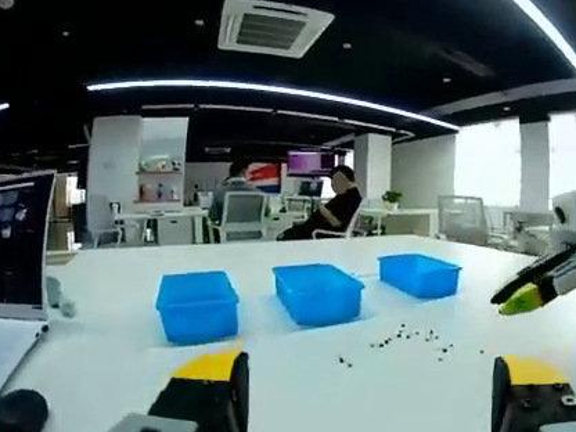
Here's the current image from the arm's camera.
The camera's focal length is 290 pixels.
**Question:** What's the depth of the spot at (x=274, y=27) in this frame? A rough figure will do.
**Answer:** Roughly 2.19 meters.

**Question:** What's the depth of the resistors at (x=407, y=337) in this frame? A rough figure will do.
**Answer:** Roughly 0.35 meters.

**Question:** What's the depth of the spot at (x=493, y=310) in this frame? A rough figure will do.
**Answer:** Roughly 0.39 meters.

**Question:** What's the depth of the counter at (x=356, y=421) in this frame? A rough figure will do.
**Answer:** Roughly 0.20 meters.

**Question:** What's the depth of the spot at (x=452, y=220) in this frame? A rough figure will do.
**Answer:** Roughly 2.18 meters.

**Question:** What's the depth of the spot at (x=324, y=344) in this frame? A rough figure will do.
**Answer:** Roughly 0.36 meters.

